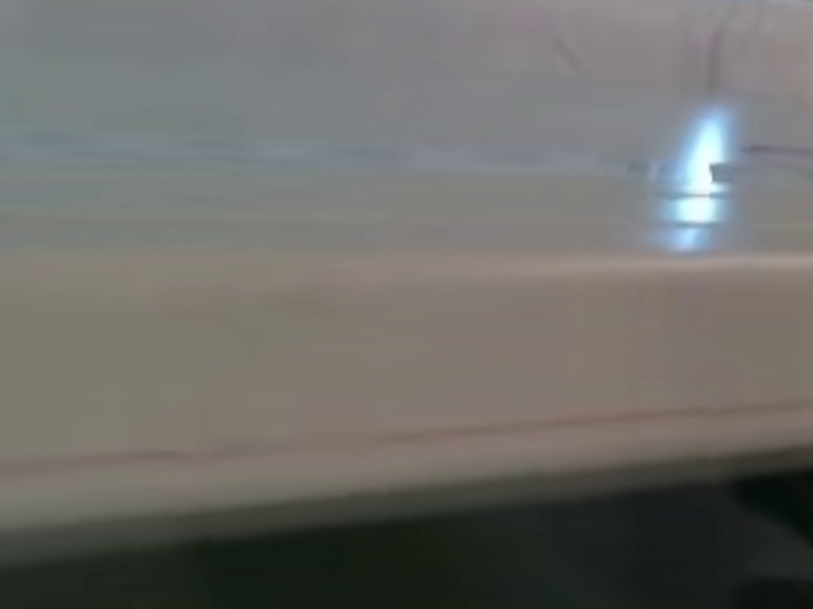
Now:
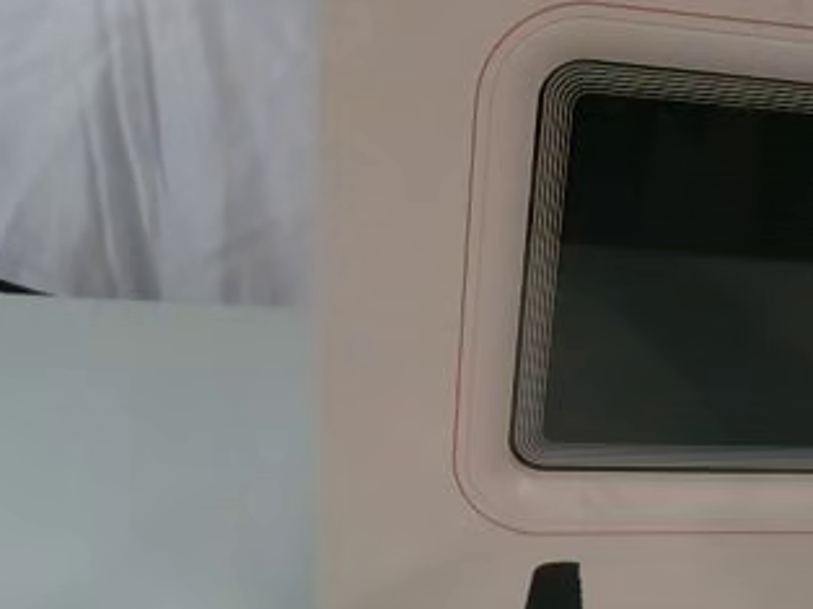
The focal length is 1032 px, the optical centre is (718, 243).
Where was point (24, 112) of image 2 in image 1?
out of view
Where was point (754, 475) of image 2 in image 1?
out of view
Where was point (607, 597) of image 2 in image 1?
out of view
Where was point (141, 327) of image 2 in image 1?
out of view
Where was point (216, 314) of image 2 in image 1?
out of view
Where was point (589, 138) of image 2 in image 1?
out of view
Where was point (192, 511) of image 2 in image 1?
out of view
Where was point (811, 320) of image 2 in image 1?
out of view
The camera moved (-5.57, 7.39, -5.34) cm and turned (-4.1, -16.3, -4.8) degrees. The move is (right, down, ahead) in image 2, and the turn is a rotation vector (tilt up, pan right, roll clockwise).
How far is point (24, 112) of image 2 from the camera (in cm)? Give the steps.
In image 1: out of view, so can't triangulate
Estimated depth ~ 54.5 cm
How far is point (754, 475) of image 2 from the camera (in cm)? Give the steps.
In image 1: out of view, so can't triangulate
Estimated depth ~ 32.6 cm
